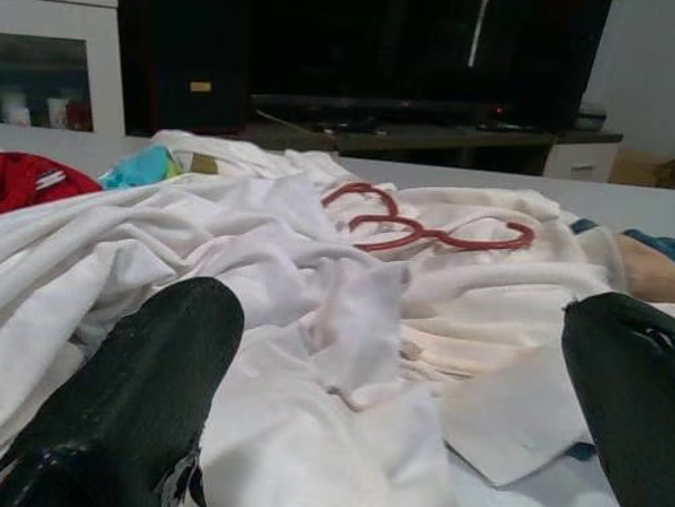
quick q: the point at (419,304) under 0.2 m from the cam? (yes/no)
no
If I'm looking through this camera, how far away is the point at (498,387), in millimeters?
255
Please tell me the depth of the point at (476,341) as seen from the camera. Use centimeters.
30.4
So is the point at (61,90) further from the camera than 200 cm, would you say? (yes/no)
no
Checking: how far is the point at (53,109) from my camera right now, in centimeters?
124.2
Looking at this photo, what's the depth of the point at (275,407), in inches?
8.1
